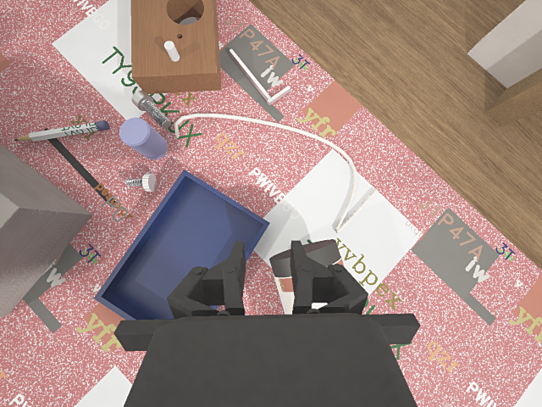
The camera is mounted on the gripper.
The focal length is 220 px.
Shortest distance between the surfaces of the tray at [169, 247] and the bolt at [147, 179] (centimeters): 1.8
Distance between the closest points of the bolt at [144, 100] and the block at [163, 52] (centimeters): 0.4
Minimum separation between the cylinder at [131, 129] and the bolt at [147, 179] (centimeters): 1.8
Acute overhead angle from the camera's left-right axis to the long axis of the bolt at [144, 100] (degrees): 45
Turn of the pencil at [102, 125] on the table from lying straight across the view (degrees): 11
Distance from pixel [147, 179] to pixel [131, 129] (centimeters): 4.8
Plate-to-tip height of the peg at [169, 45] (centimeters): 1.5
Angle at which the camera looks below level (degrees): 82
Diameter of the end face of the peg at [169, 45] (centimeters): 0.9
